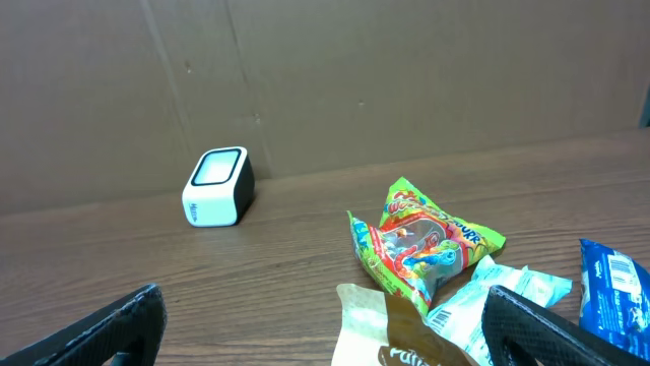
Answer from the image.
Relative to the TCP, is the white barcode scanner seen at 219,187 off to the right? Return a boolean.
false
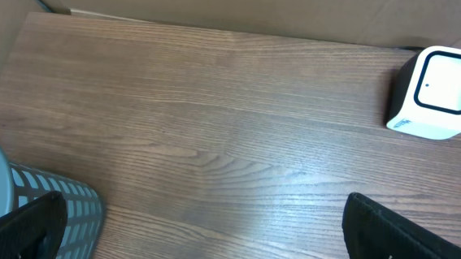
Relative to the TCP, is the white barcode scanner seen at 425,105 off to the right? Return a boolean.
true
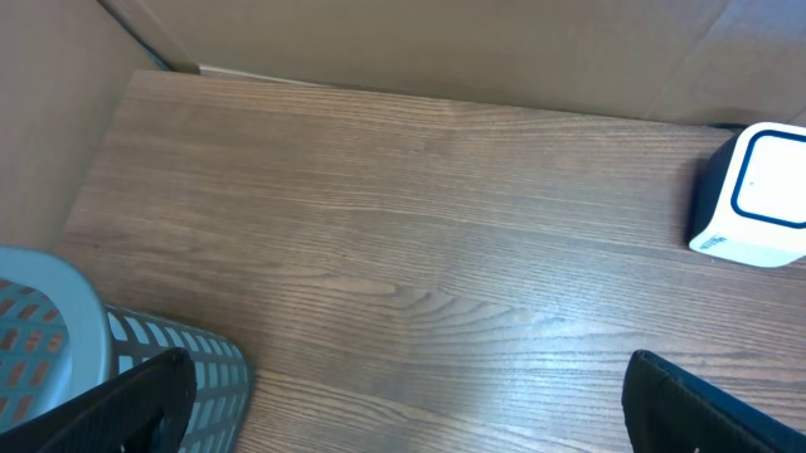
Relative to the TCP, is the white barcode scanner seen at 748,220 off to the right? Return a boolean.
true
